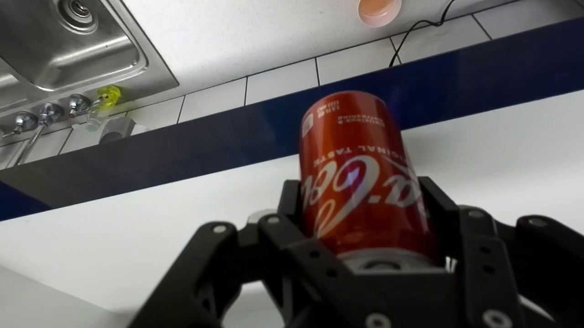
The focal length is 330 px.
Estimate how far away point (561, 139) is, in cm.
23.6
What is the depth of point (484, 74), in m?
0.239
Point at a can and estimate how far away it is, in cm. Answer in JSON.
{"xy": [363, 211], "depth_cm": 12.4}
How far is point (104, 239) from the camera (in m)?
0.321
